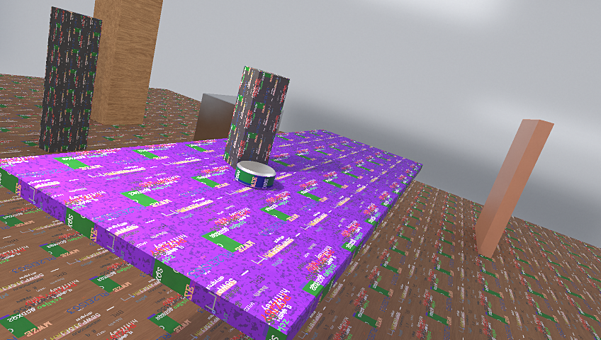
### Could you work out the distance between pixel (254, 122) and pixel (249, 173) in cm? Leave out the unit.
13.4

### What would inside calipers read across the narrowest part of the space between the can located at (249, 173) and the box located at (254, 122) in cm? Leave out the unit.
2.6

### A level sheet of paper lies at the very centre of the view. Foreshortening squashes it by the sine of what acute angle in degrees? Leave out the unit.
15

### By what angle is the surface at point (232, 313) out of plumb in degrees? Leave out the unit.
0

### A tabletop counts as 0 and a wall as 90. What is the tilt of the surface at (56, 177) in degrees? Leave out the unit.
0

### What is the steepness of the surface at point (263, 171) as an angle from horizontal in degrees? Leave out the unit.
1

